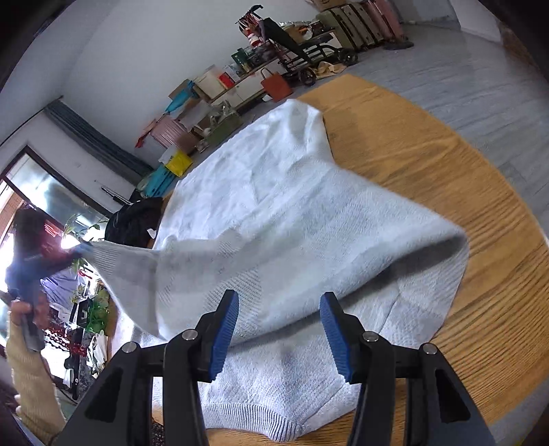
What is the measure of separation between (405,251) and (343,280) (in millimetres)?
54

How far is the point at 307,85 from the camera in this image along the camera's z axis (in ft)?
5.260

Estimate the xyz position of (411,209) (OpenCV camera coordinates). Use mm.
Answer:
(116, -27, 153)

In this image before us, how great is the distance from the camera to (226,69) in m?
1.799

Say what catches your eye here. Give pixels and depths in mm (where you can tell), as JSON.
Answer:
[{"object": "sweater", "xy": [292, 213]}, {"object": "table", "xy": [429, 165], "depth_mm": 184}]

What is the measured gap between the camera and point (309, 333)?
167 mm

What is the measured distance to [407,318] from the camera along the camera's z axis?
0.412 ft

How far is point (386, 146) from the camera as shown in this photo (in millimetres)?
236

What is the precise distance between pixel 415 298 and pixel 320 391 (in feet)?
0.338

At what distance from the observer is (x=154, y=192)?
2.552m

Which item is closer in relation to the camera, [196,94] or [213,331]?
[213,331]

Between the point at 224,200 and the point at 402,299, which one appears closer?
the point at 402,299

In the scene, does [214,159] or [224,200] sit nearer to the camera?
[224,200]

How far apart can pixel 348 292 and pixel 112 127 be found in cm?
393.3

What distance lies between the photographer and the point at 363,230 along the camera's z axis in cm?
17.0

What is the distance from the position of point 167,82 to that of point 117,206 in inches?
80.81

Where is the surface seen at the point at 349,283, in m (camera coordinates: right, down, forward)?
(0.057, 0.034, 0.155)

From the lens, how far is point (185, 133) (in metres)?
2.309
